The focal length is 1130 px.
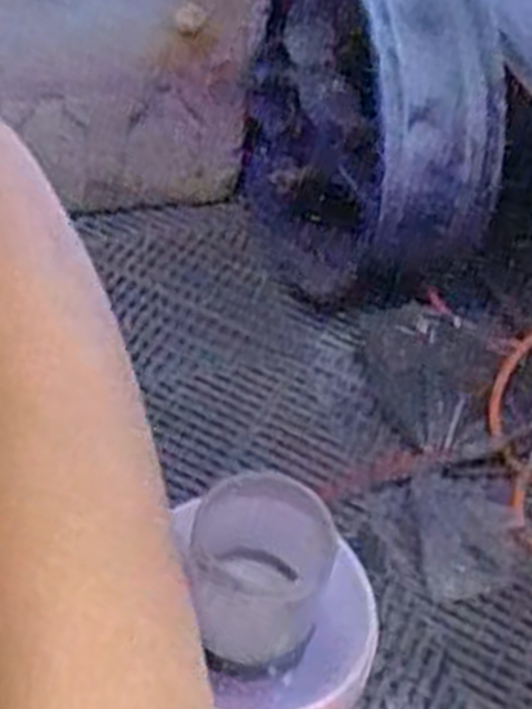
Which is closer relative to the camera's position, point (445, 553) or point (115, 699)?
point (115, 699)

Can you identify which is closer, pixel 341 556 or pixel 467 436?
pixel 341 556

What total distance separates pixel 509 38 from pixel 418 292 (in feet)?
0.85

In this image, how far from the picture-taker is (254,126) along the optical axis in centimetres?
111.7

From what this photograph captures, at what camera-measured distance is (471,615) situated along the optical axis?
91.0 cm

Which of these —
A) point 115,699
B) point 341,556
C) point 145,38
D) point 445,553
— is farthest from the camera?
point 145,38

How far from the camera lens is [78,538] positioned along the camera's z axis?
0.22 meters

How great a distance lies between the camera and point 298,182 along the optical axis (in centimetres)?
109.4

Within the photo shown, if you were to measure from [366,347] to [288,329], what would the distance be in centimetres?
8.1

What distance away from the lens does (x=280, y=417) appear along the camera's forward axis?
3.412ft

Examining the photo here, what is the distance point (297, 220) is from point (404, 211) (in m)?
0.13

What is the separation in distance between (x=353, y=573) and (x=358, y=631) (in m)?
0.04

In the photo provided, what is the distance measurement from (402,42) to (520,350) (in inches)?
11.63

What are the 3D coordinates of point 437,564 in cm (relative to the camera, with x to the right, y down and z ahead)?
(13.6, 16.8, 93.4)

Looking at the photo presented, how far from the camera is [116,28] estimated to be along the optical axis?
101.5cm

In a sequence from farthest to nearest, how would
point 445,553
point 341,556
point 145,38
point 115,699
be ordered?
1. point 145,38
2. point 445,553
3. point 341,556
4. point 115,699

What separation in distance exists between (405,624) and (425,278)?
323 mm

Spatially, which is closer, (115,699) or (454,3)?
(115,699)

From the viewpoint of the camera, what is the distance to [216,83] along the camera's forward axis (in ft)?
3.56

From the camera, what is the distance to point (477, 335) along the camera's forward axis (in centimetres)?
107.2

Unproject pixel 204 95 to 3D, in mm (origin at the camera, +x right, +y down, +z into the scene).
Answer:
(-61, -252, 1092)

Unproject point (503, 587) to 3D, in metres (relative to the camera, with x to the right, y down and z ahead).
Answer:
(0.184, 0.181, 0.917)

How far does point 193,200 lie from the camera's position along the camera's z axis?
119.7 cm
